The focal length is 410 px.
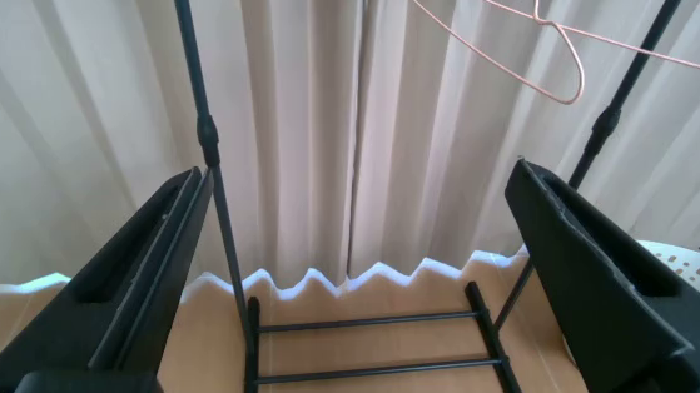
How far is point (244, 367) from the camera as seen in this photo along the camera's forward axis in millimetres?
1235

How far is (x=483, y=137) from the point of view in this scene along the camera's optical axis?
1.154 meters

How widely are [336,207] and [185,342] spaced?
2.194ft

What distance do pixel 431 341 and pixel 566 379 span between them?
409 millimetres

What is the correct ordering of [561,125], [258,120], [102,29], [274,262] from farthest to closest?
[274,262] → [561,125] → [258,120] → [102,29]

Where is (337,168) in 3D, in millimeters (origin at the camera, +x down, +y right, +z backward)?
(-77, -34, -1108)

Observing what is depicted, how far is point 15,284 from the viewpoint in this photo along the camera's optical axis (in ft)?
4.542

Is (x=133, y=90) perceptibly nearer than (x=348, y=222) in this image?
Yes

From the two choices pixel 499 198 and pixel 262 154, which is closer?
pixel 262 154

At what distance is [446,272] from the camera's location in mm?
1548

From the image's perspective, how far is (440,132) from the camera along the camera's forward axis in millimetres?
1104

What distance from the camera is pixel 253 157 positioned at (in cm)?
109.5

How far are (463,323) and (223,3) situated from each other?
3.901 feet

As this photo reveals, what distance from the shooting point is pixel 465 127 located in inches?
45.14

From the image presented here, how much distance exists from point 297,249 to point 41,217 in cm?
77.7

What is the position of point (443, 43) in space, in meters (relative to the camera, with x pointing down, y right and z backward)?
(-0.340, 0.207, -0.917)

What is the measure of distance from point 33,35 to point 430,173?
1.003 metres

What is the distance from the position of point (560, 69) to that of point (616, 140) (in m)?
0.321

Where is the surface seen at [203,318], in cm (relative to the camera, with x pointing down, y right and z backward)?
(41.3, -49.6, -136.5)

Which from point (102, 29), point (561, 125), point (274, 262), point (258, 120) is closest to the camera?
point (102, 29)

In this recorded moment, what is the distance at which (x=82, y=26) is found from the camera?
0.808 m

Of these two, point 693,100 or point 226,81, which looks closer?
point 226,81

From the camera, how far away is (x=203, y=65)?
0.899 meters
